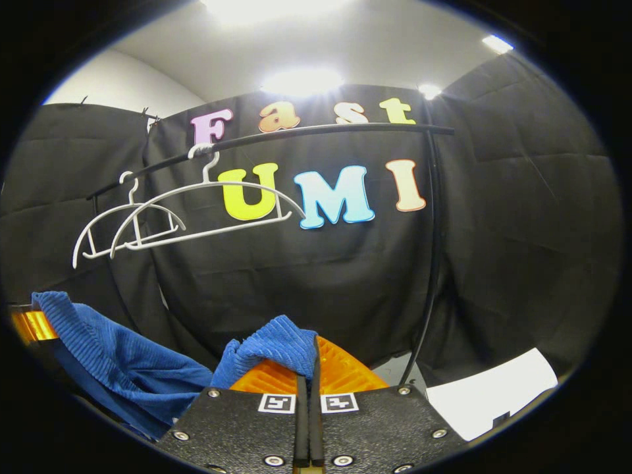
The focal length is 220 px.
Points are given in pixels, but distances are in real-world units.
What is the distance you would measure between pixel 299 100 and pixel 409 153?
682 millimetres

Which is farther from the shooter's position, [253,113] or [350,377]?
[253,113]

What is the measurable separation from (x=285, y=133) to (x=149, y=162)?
1134mm

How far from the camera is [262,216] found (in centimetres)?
95.9

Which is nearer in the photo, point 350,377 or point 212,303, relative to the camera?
point 350,377

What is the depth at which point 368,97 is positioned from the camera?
3.100 ft

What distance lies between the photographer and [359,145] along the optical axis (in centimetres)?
95.3

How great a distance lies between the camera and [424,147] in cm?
94.8

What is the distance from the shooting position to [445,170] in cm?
90.9

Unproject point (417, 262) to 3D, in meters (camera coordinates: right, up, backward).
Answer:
(0.524, -0.144, -0.994)

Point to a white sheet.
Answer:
[491, 392]

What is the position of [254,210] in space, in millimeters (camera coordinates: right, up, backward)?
(-288, 140, -959)

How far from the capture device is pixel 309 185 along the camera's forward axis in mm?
951

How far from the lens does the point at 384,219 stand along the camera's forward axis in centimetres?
95.8

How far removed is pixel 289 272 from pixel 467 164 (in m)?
1.019

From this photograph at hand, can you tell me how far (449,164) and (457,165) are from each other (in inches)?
2.28

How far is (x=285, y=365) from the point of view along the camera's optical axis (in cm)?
9.3

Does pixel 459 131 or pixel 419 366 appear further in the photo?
pixel 419 366
